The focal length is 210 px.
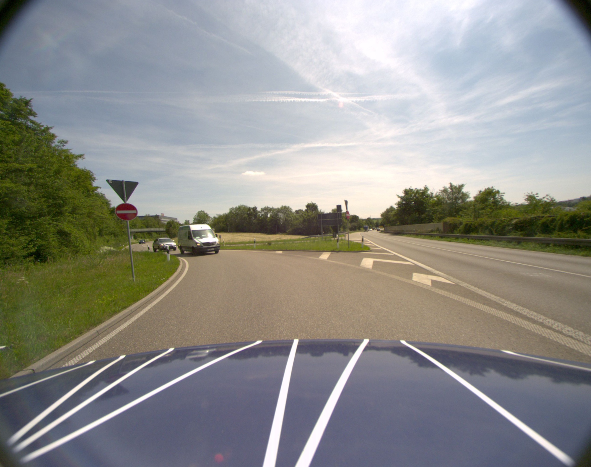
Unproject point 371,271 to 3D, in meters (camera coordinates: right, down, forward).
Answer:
(2.90, 1.38, 7.97)

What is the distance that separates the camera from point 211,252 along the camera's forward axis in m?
16.6

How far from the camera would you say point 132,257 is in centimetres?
1388

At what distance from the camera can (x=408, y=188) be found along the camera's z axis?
162ft

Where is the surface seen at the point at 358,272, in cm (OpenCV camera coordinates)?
(239, 139, 800)

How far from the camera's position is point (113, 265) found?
32.1ft

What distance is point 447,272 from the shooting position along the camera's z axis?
7.48 m

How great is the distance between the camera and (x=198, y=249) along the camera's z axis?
15.9 m

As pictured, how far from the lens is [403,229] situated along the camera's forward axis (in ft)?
152

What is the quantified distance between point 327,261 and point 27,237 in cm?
2009

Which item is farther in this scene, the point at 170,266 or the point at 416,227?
the point at 416,227

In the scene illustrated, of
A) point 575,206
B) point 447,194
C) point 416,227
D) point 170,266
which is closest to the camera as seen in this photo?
point 170,266

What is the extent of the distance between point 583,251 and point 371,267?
1080 centimetres

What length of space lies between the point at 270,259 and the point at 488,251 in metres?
13.9

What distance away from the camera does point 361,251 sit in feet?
45.3

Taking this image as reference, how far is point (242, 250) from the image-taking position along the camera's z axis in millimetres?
19236

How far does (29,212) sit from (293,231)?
51786mm

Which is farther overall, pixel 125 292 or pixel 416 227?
pixel 416 227

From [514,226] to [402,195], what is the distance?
36.7 meters

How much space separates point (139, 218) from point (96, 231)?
34137 millimetres

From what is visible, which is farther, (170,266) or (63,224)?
(63,224)

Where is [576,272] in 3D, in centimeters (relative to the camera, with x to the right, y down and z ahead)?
(923, 122, 686)

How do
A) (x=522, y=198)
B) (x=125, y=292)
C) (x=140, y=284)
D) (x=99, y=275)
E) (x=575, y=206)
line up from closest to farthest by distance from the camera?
(x=125, y=292)
(x=140, y=284)
(x=99, y=275)
(x=575, y=206)
(x=522, y=198)
